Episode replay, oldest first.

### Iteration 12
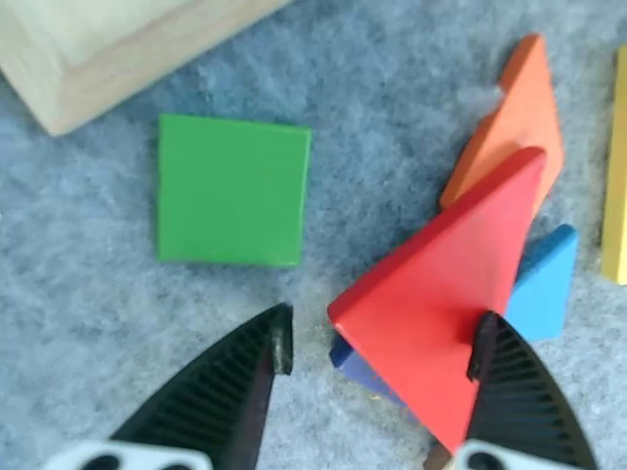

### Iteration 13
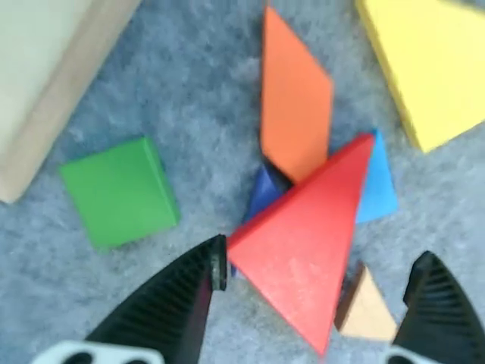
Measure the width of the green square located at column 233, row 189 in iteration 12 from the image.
~3.4 cm.
